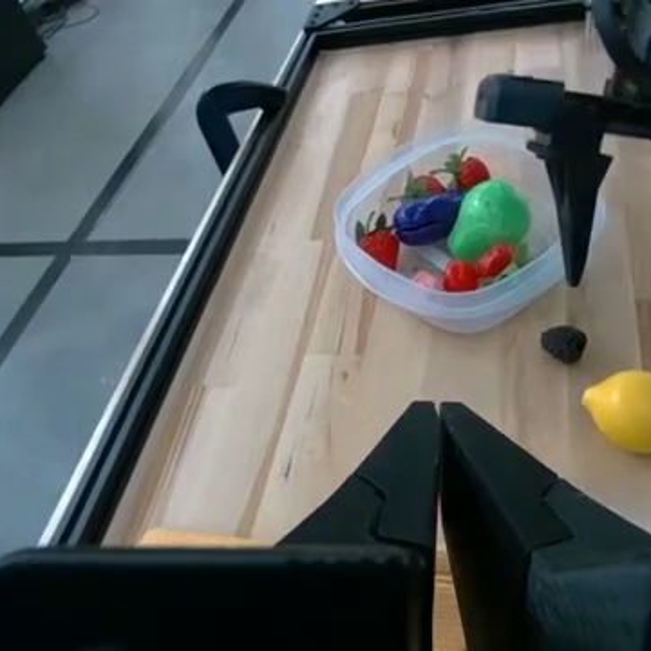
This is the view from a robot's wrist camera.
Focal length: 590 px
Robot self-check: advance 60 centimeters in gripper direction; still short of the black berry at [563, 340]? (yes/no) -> No
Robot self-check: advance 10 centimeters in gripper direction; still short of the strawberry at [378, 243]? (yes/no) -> Yes
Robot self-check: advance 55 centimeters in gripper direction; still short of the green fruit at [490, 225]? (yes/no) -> No
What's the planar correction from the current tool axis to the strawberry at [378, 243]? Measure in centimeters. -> 2.3 centimeters left and 3.5 centimeters down
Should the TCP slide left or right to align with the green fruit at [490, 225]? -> Right
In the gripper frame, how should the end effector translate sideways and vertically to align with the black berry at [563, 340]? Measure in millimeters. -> 96 millimeters right and 76 millimeters down
